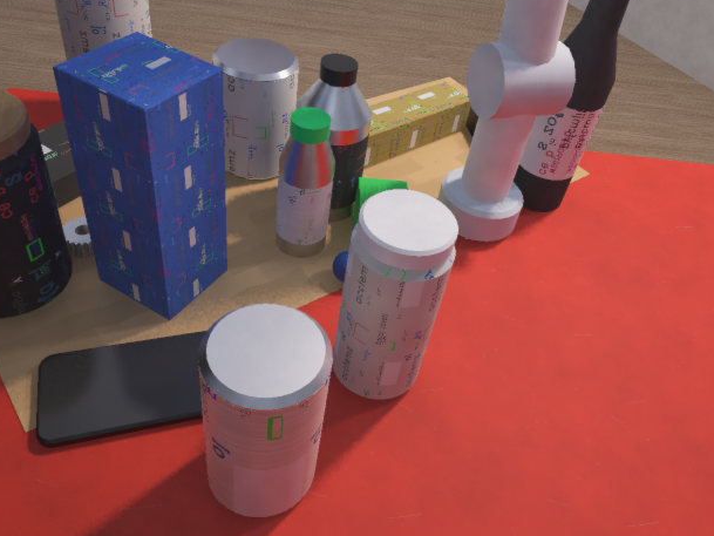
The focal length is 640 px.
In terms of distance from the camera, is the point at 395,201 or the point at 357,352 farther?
the point at 357,352

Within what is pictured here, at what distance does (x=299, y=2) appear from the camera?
2.707 m

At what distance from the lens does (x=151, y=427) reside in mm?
409

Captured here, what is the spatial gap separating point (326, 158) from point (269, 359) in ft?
0.695

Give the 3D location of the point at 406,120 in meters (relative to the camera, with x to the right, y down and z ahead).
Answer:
(0.050, -0.150, 0.641)

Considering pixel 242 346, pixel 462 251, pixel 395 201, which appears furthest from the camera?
pixel 462 251

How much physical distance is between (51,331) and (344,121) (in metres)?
0.266

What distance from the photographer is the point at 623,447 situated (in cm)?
44.4

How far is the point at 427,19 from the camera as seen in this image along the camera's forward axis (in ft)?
9.062

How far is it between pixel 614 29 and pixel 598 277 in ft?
0.694

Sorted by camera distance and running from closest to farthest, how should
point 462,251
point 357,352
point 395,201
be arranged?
point 395,201 < point 357,352 < point 462,251

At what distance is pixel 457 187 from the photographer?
579mm

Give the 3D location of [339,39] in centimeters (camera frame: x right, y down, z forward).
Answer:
(-6.9, -90.6, 251.1)

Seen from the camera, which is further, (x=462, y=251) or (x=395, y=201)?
(x=462, y=251)

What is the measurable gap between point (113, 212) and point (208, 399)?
7.01 inches

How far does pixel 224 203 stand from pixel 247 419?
0.207 m

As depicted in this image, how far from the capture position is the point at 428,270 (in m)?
0.362

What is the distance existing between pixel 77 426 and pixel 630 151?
7.120 ft

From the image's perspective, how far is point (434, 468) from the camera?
1.363 ft

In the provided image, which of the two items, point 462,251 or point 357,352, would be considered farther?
point 462,251

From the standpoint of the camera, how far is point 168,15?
2461mm

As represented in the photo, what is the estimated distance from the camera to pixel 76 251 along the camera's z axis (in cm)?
50.2

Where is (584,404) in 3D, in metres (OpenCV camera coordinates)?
(0.168, 0.101, 0.467)
